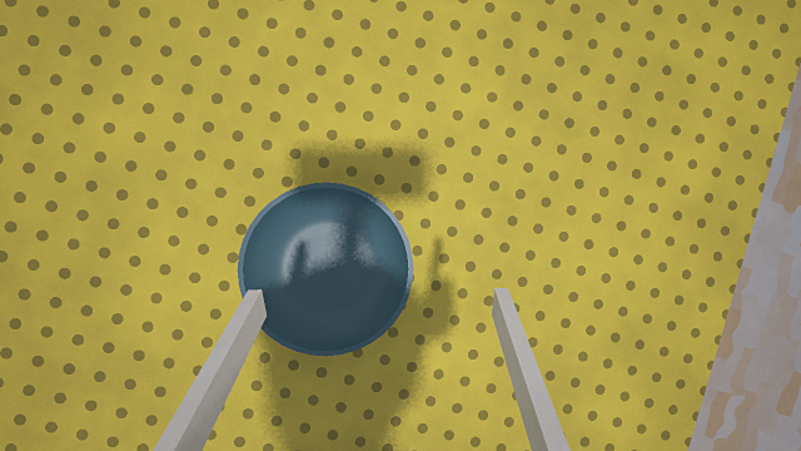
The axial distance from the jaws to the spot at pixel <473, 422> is 7 centimeters.
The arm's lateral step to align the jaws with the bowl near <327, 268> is 4 centimeters to the left.
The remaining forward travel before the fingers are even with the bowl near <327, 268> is 11 centimeters.
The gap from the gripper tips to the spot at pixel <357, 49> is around 18 centimeters.
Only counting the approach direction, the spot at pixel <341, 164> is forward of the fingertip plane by 14 centimeters.
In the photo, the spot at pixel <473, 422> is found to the right of the gripper.
